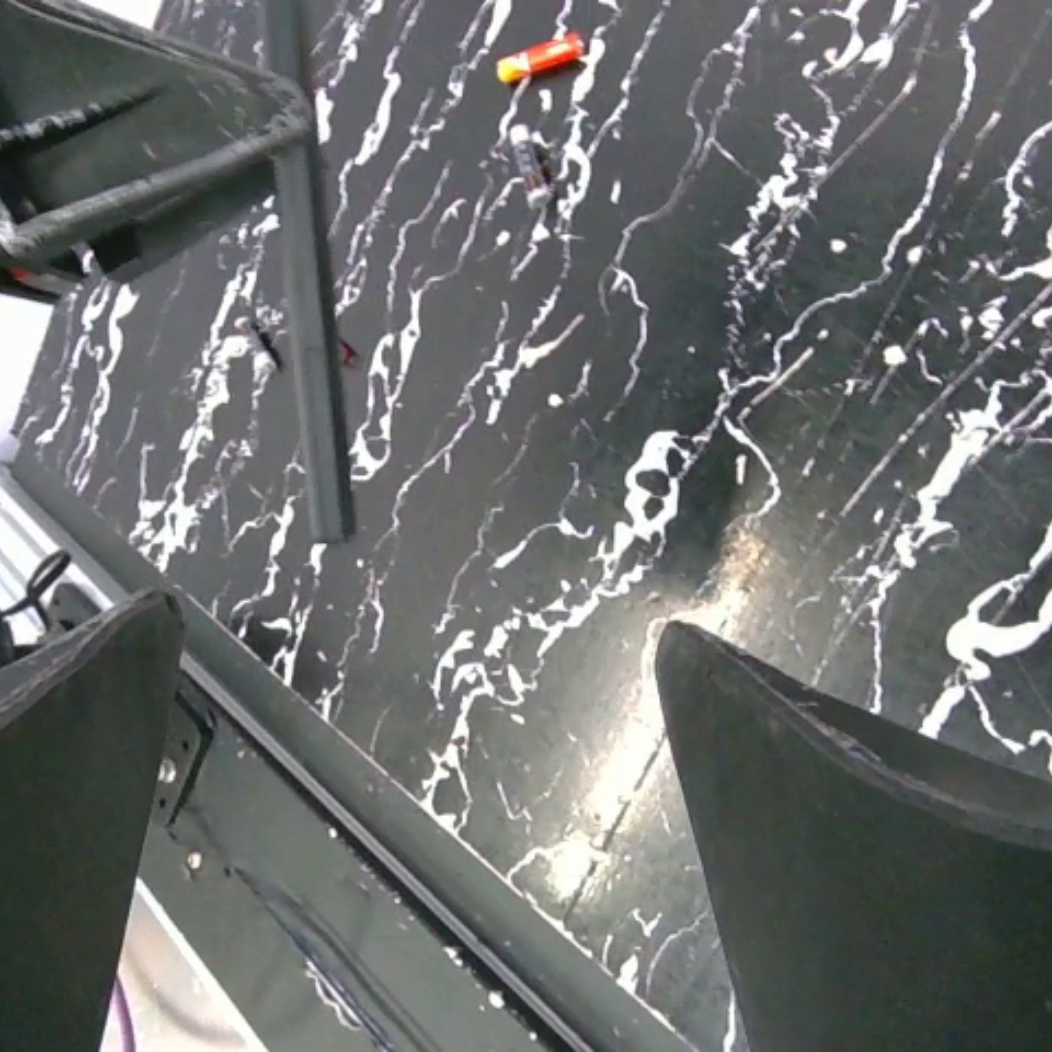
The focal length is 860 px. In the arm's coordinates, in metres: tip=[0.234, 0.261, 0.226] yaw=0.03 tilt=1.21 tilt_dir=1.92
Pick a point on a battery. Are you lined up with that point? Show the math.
Battery: at (518, 136)
Where the gripper would land, going straight down: (791, 687)
Offset right in the picture ≈ -0.093 m
Offset up in the picture ≈ 0.261 m
Picture right, in the arm's axes = (cos(yaw), sin(yaw)) = (cos(0.03), sin(0.03)) = (1.000, 0.030)
Picture up, in the arm's axes = (-sin(yaw), cos(yaw)) = (-0.030, 1.000)
Move = offset right * picture right + offset up * picture up = -0.093 * (1.000, 0.030) + 0.261 * (-0.030, 1.000) = (-0.101, 0.258) m
New position = tip + move = (0.234, 0.261) + (-0.101, 0.258) = (0.133, 0.519) m
Length of the move = sqrt((-0.101)^2 + 0.258^2) = 0.277 m
Lined up (within 0.02 m)? 0.277 >= 0.02, so no
